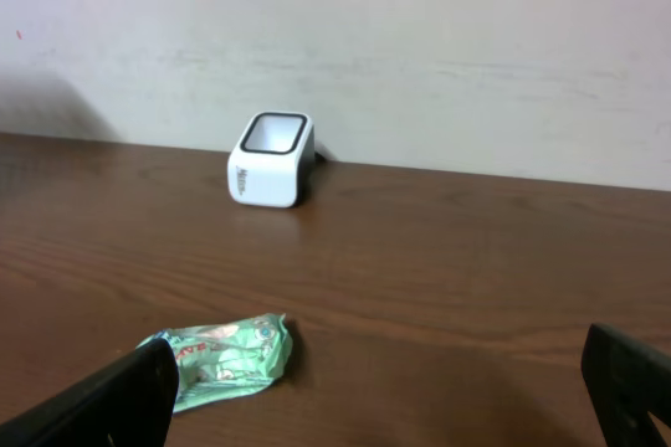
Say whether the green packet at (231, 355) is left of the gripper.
Yes.
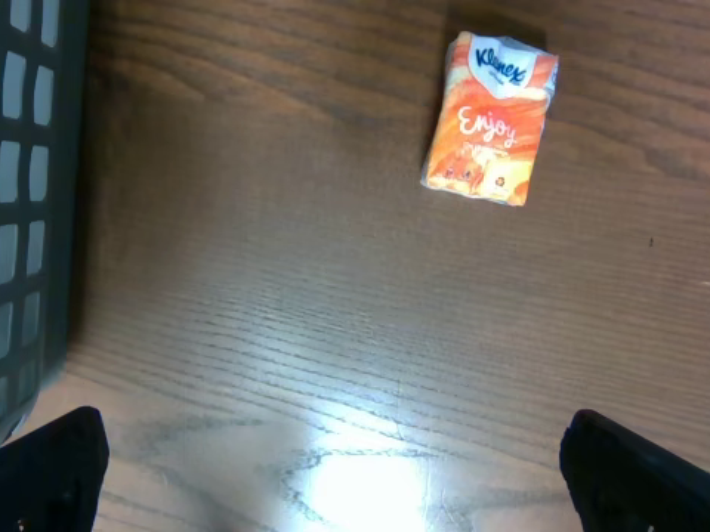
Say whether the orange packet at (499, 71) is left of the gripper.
No.
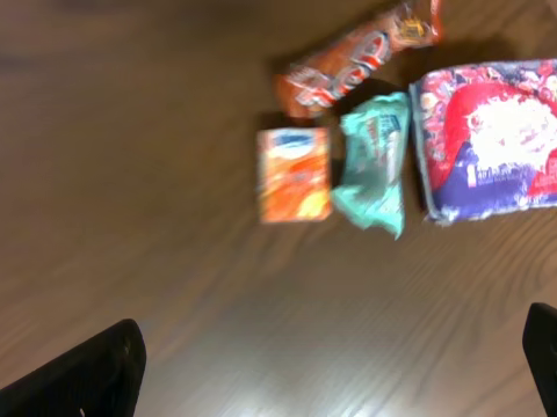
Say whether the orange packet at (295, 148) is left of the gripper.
Yes.
